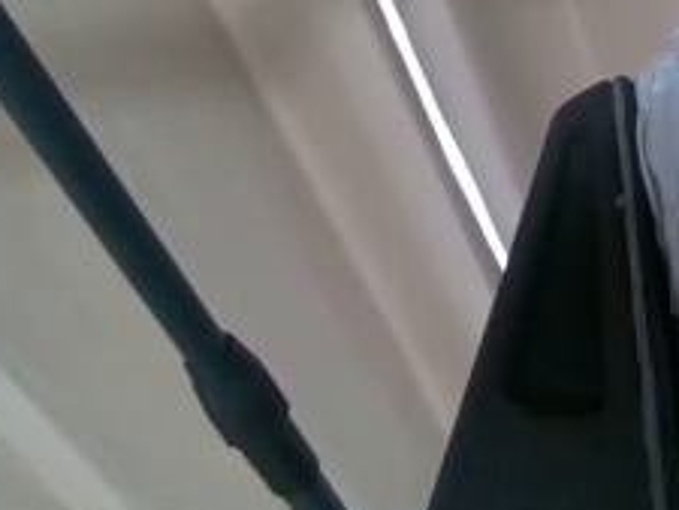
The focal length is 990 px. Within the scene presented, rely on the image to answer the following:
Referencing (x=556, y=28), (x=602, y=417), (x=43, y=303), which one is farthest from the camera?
(x=43, y=303)

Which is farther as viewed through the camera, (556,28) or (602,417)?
(556,28)

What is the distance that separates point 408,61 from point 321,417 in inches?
14.73

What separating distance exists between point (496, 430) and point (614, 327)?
0.051 feet

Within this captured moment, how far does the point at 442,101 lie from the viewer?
0.689m

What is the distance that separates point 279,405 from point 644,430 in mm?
411

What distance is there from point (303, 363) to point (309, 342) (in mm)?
20

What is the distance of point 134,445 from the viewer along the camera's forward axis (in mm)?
950

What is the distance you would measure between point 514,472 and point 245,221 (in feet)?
2.354

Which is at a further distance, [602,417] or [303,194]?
[303,194]

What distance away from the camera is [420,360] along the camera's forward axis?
0.931 metres

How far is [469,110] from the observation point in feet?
2.279

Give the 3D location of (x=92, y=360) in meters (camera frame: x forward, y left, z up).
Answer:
(0.886, 0.191, -0.080)

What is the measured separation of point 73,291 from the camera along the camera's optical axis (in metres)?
0.844

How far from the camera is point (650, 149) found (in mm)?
108

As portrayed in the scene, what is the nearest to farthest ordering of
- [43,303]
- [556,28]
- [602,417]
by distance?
[602,417] < [556,28] < [43,303]

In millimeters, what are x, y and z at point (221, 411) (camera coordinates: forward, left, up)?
(477, 49, -67)

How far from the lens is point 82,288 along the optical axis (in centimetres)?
84.4

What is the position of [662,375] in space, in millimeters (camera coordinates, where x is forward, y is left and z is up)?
(88, -29, -11)

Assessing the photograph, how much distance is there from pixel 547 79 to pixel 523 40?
0.129 feet

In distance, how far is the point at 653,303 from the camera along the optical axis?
0.095 m

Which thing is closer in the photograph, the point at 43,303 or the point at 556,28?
the point at 556,28

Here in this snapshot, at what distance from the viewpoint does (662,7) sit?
2.126 ft
